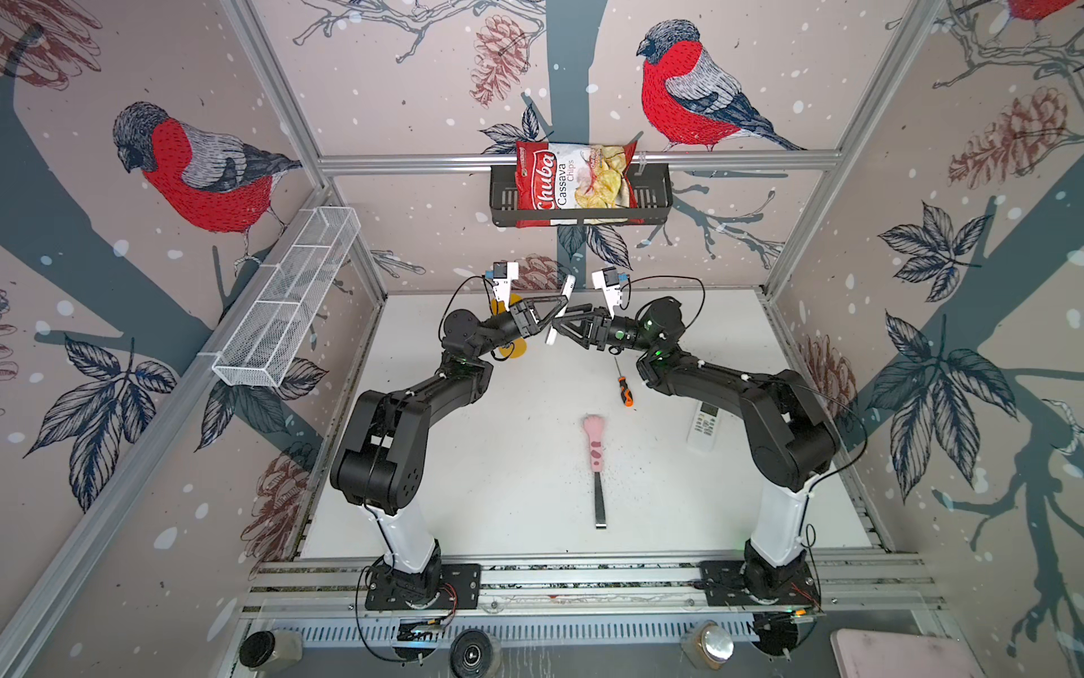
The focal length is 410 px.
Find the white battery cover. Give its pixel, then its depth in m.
(582, 411), 0.983 m
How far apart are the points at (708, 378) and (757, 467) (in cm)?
13.8
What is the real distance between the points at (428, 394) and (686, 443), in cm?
61.1
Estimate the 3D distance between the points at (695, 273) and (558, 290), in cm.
41.7
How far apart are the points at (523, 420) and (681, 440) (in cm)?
36.6
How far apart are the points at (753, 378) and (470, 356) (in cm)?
43.8
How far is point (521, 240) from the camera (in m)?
1.153
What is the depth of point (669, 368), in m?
0.701
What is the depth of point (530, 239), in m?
1.154
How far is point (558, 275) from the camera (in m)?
1.251
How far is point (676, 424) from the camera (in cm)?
94.8
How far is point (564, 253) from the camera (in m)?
1.187
